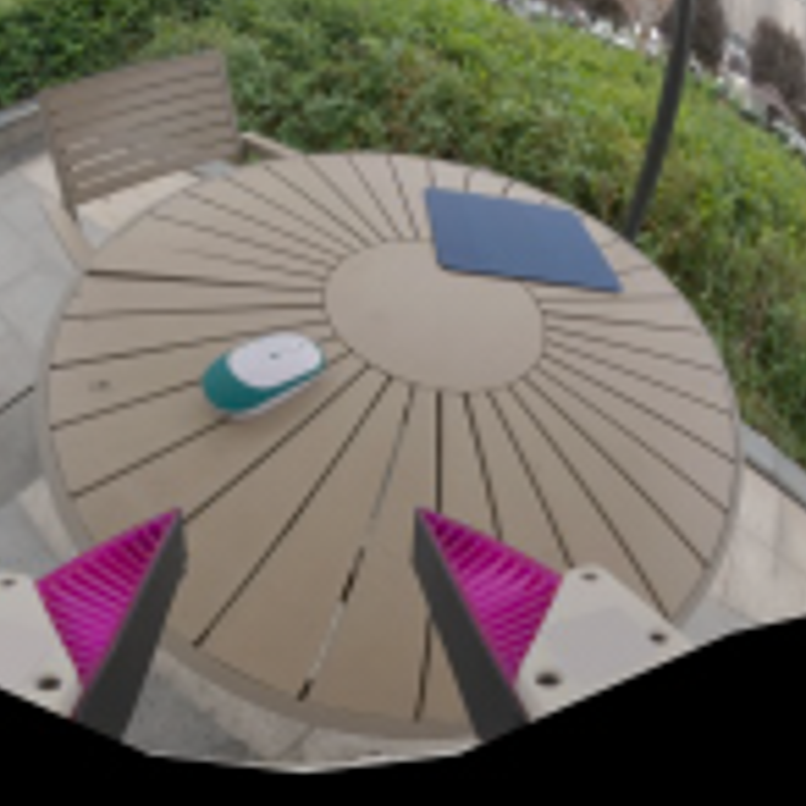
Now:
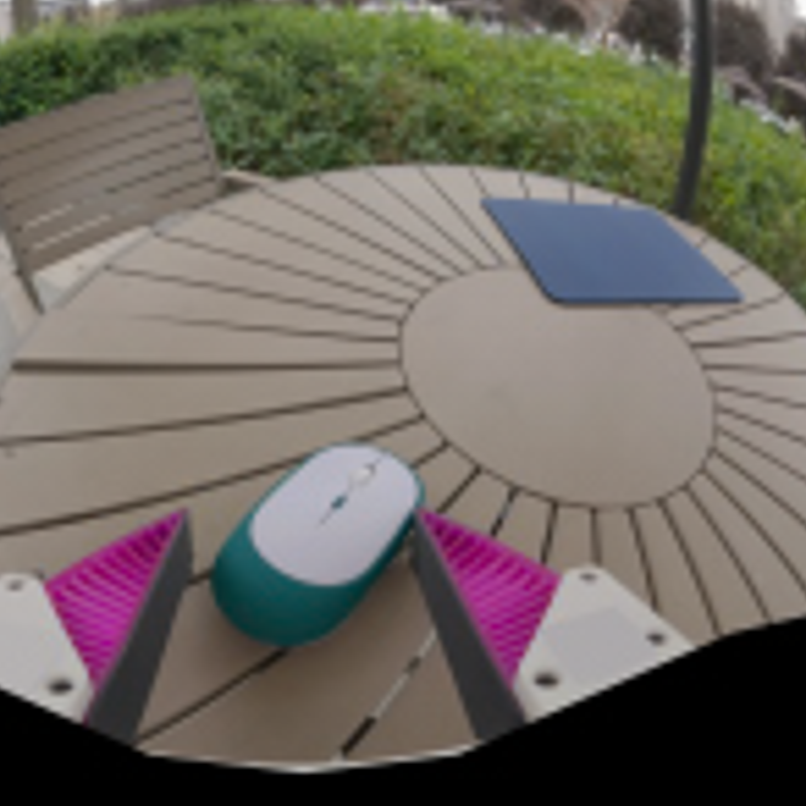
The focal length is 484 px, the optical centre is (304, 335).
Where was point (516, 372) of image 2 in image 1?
[394, 306]
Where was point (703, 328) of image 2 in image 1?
[567, 305]
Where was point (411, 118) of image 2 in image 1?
[421, 95]
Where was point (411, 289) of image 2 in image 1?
[346, 249]
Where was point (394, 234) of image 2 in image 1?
[348, 209]
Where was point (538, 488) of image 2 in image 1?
[383, 368]
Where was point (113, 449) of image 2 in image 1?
[148, 322]
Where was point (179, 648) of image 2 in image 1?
[172, 417]
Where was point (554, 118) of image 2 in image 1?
[552, 113]
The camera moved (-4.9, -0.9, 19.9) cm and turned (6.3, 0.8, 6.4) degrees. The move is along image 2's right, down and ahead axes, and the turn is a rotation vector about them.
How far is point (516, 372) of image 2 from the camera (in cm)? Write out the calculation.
Same point in image 1: (394, 306)
Lens distortion: too large to triangulate
Depth by eye ≈ 27.9 cm
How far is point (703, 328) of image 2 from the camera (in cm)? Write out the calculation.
Same point in image 1: (567, 305)
Lens distortion: too large to triangulate
Depth by eye ≈ 29.9 cm
